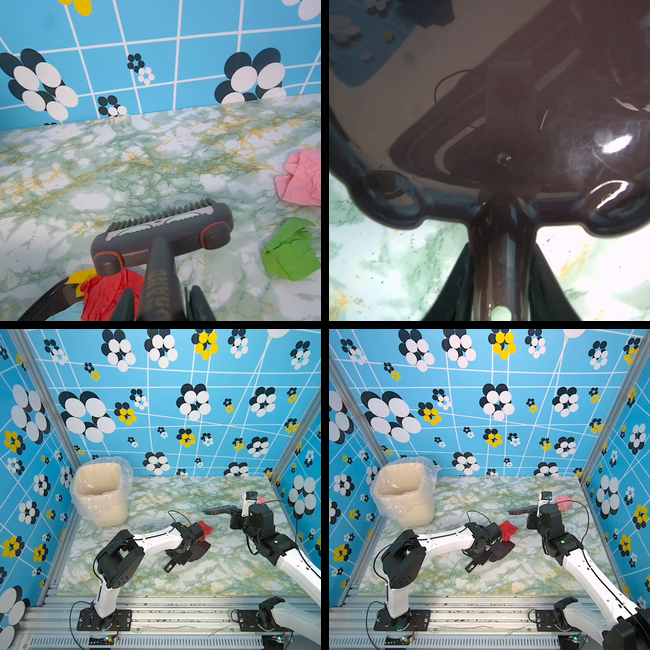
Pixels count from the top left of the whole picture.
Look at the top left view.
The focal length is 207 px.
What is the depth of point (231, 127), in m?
0.463
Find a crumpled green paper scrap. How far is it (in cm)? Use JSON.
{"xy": [290, 251], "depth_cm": 28.7}
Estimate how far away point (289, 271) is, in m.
0.277
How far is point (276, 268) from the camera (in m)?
0.283
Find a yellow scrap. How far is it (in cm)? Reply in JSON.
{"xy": [83, 278], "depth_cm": 32.0}
